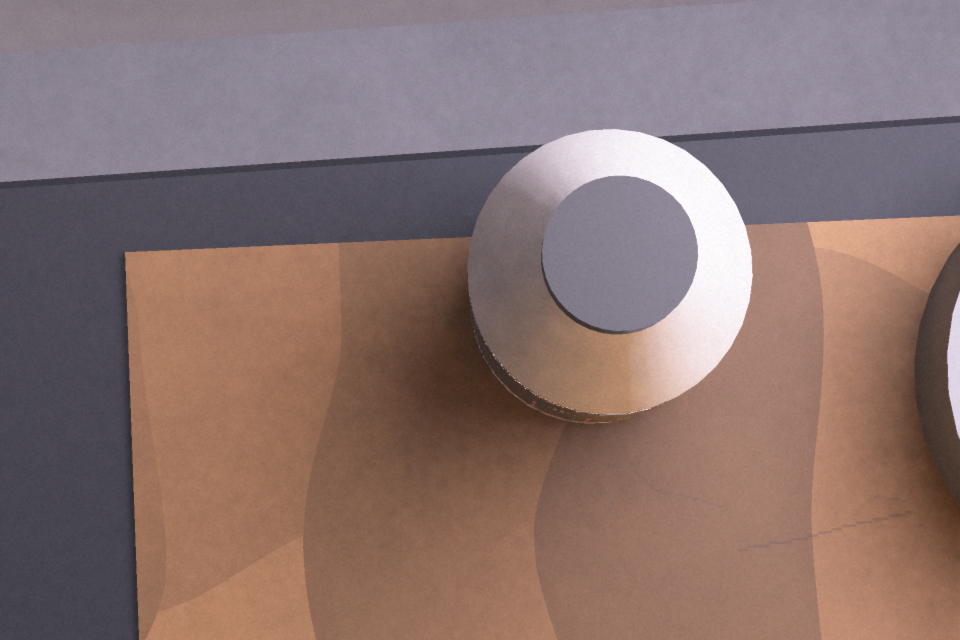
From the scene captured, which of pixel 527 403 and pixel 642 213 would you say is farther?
pixel 527 403

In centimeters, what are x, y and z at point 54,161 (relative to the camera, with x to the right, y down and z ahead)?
(-24.7, -9.2, 158.0)

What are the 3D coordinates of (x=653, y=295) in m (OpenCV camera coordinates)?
(0.033, -0.005, 0.522)

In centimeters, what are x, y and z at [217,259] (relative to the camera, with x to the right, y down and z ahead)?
(-6.4, -1.5, 66.8)

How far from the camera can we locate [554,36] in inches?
62.33

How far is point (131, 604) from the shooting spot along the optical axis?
66.5 cm

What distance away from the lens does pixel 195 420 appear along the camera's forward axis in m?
0.666

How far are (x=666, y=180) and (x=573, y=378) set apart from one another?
0.146 feet

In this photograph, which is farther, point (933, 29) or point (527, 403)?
point (933, 29)

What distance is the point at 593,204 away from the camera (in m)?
0.523

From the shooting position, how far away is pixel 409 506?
2.180ft

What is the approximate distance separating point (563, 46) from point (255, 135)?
0.611 ft

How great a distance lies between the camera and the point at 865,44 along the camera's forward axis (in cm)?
158.3

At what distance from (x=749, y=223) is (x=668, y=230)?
5.93 inches

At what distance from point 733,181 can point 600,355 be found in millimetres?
136

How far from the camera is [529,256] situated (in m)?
0.545

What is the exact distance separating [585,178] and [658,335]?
0.035m

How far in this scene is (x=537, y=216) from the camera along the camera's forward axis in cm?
54.8

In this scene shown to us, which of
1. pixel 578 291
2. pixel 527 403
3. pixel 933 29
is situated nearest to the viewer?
pixel 578 291

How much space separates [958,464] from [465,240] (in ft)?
0.431

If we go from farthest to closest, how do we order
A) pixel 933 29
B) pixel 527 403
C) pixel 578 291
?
pixel 933 29 > pixel 527 403 > pixel 578 291

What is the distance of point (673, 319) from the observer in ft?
1.783

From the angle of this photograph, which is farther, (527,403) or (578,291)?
(527,403)
